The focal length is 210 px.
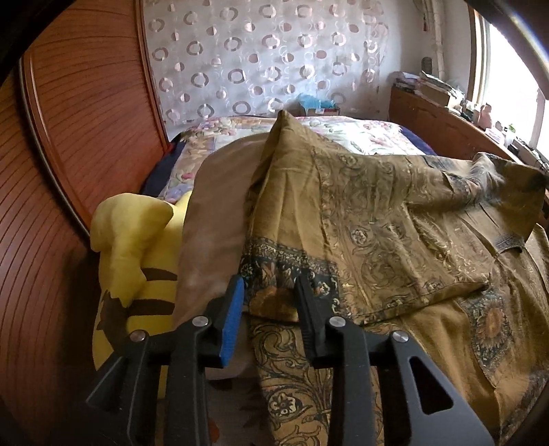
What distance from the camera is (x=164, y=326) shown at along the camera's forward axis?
209 millimetres

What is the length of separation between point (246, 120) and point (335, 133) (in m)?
0.506

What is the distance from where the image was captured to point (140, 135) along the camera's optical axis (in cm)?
67.8

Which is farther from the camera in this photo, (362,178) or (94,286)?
(94,286)

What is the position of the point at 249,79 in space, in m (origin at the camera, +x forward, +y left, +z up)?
(1.441, 0.156, 1.276)

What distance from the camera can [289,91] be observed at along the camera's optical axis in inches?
61.30

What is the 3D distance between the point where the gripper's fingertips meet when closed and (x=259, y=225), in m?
0.039

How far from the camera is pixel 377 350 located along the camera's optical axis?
62 millimetres

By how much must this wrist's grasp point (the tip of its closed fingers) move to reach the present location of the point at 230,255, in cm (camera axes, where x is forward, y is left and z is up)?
(1.0, 2.5, 1.9)

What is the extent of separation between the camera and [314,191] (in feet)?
0.527

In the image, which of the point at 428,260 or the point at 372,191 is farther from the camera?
the point at 372,191

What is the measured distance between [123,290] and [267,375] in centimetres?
21.5

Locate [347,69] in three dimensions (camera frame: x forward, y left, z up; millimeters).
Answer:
(1388, -703, 1456)

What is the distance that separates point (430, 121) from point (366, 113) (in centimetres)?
67.5

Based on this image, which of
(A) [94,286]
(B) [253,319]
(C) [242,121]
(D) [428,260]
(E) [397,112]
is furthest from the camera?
(E) [397,112]

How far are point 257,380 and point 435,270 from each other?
0.159 meters

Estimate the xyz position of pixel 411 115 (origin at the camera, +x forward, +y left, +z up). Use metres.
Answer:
(1.401, -1.314, 1.069)

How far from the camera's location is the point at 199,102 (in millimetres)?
1518

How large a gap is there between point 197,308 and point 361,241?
12.8 centimetres

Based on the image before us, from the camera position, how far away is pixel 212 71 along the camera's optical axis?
52.72 inches

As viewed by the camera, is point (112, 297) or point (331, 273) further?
point (112, 297)

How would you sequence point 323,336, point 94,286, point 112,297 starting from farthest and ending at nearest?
point 94,286 > point 112,297 > point 323,336

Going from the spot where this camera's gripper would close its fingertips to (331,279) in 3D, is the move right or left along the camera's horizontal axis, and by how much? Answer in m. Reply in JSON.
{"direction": "right", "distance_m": 0.039}

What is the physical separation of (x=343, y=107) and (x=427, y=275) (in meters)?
2.032

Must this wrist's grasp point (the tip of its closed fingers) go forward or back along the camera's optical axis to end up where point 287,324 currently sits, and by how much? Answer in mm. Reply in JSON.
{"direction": "back", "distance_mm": 22}

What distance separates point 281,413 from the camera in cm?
7.8

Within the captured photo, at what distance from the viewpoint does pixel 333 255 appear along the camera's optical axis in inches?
5.47
